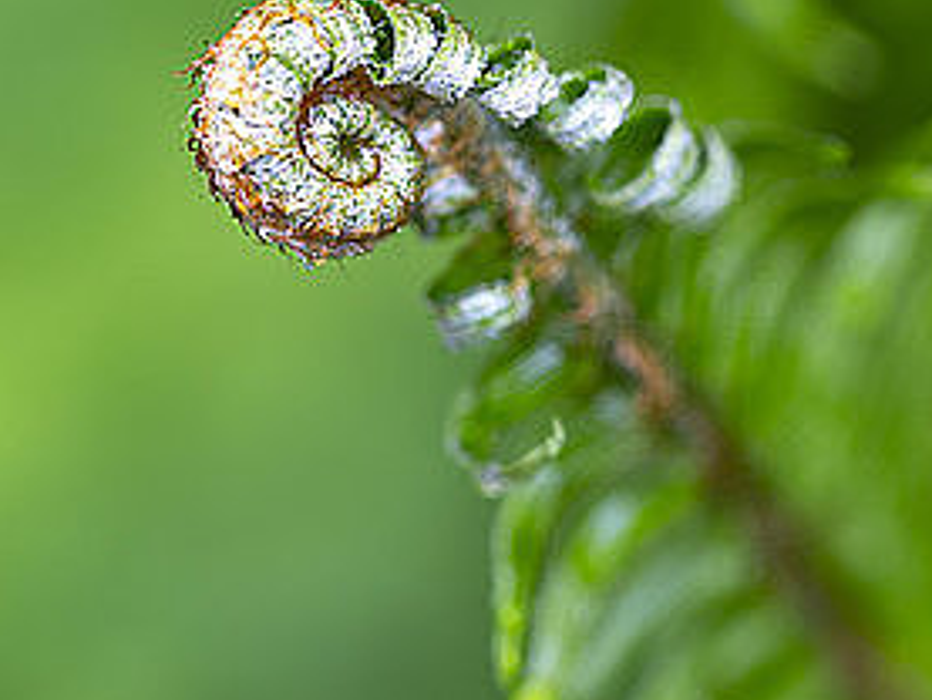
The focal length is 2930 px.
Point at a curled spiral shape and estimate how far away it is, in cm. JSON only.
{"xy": [378, 126], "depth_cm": 18.9}
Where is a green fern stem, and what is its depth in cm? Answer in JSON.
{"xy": [714, 459], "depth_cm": 24.3}
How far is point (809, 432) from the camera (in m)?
0.260
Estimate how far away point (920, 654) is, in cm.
27.7
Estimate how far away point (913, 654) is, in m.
0.276
